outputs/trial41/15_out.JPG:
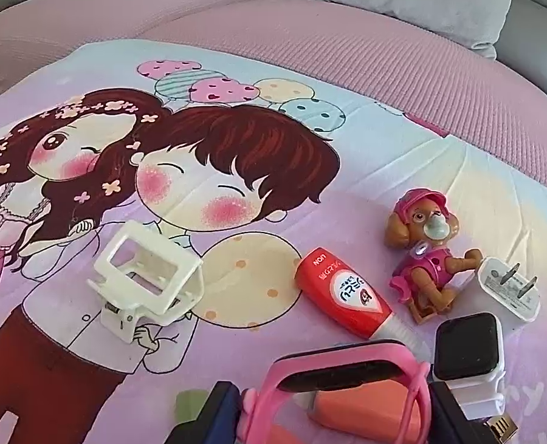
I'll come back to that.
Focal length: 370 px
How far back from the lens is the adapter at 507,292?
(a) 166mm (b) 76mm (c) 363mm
(a) 166mm
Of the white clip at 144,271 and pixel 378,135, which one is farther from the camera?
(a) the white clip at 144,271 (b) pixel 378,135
(b) pixel 378,135
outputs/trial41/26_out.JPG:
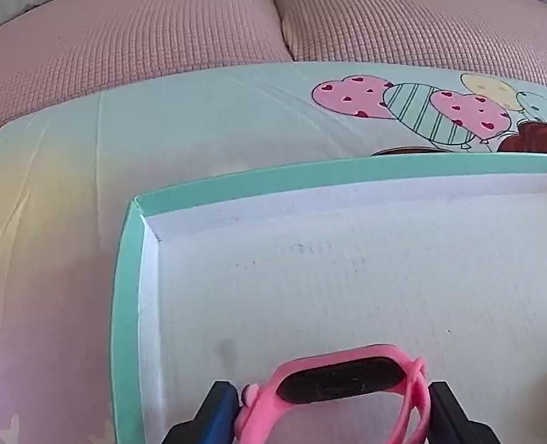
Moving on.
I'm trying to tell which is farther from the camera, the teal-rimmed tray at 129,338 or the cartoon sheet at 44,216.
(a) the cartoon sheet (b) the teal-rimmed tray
(a) the cartoon sheet
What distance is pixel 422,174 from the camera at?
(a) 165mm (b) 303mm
(a) 165mm
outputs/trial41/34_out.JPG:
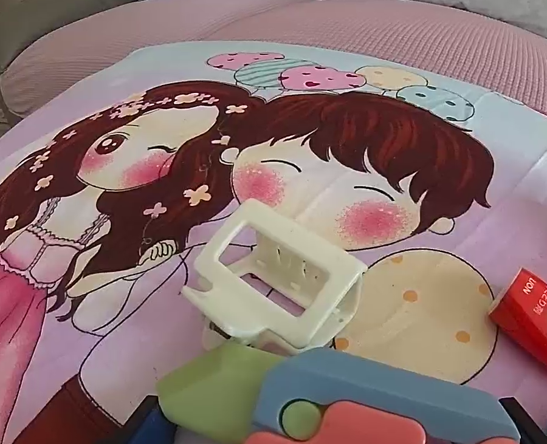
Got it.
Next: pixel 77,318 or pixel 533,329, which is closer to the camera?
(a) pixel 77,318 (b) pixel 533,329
(b) pixel 533,329
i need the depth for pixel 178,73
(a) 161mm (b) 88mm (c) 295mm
(c) 295mm
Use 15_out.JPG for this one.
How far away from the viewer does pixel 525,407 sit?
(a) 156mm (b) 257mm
(a) 156mm
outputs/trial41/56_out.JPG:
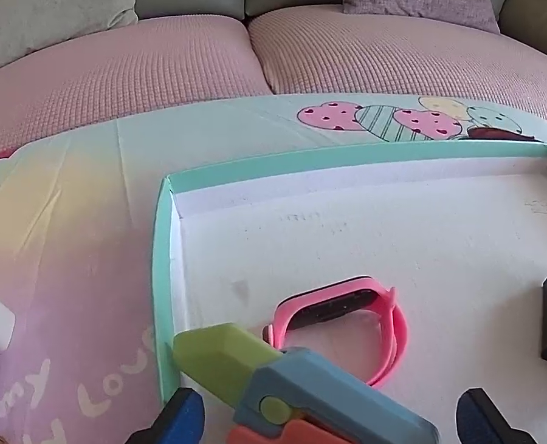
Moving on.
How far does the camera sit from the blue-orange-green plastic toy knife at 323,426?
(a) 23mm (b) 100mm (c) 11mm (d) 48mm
(b) 100mm
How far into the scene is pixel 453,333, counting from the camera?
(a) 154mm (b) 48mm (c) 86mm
(a) 154mm
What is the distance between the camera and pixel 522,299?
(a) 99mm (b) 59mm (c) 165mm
(c) 165mm
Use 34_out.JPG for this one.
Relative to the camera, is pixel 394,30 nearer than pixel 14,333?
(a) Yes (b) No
(b) No
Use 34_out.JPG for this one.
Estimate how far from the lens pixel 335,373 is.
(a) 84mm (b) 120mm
(a) 84mm
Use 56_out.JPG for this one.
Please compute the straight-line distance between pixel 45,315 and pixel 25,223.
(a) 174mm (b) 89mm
(b) 89mm
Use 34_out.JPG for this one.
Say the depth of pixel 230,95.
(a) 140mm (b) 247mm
(b) 247mm
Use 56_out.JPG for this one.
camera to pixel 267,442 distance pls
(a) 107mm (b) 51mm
(a) 107mm
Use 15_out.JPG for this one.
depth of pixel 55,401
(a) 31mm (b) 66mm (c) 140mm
(c) 140mm
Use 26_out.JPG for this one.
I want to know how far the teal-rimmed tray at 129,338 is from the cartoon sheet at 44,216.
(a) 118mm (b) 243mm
(a) 118mm
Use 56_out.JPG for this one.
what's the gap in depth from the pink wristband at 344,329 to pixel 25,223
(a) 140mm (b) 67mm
(b) 67mm
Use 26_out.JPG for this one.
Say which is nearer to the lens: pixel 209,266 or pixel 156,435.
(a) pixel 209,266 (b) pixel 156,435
(b) pixel 156,435
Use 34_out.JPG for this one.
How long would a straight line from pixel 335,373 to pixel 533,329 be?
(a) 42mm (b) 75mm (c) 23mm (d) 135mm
(b) 75mm
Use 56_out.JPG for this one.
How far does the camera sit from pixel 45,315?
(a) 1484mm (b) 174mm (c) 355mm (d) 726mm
(b) 174mm
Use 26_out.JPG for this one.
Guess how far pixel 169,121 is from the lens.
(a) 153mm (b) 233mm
(b) 233mm
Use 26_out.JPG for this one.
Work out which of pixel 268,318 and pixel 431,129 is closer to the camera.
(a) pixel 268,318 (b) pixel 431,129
(a) pixel 268,318
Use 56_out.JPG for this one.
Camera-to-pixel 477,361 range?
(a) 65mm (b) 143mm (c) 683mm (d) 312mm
(b) 143mm
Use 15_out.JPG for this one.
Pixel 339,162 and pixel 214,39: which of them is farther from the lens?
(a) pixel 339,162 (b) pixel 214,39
(b) pixel 214,39
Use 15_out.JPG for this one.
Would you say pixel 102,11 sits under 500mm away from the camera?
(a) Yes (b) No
(b) No
